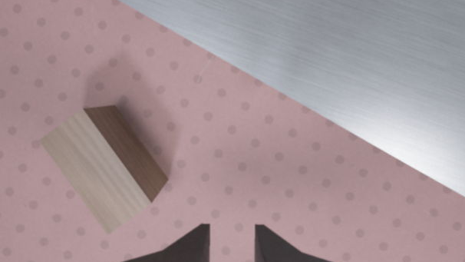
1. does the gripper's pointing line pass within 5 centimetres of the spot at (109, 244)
No
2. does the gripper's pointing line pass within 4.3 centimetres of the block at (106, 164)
No
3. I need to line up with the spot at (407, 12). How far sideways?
12.8 centimetres to the right
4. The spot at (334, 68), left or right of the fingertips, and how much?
7.5 centimetres to the right
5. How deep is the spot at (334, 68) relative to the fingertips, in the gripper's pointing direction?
8.3 centimetres
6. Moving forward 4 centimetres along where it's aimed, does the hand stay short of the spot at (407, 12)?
Yes
